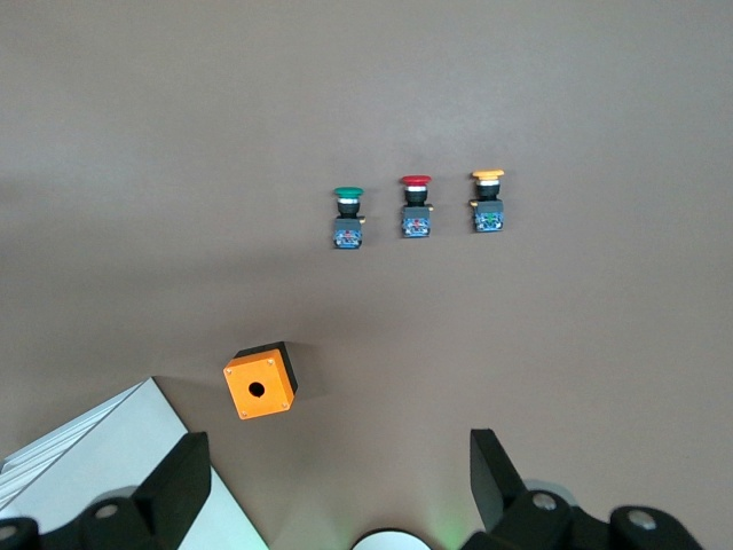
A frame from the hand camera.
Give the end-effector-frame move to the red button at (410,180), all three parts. 6.7 cm right, 13.4 cm up and 41.0 cm forward.
